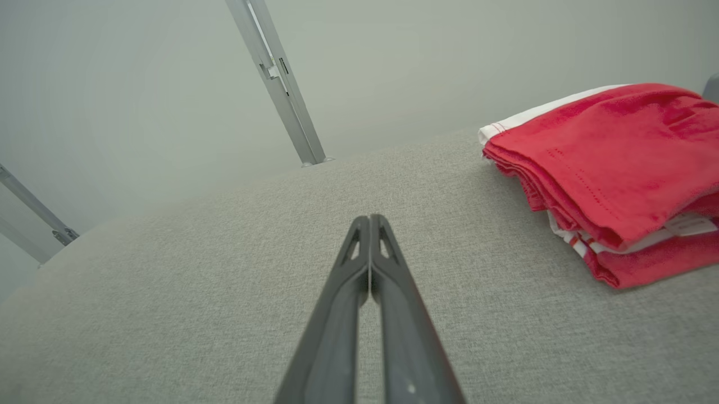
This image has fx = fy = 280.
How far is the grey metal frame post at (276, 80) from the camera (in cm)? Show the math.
Real size ≈ 7.1 cm
Opposite edges: (266, 85), (292, 73)
Size in the image = √((292 − 266)² + (85 − 73)²) = 29 px
Depth = focal length × real size / size in the image = 280 × 7.1 / 29 = 68.6 cm
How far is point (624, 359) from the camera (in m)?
0.14
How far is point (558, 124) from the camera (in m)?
0.22
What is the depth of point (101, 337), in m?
0.26
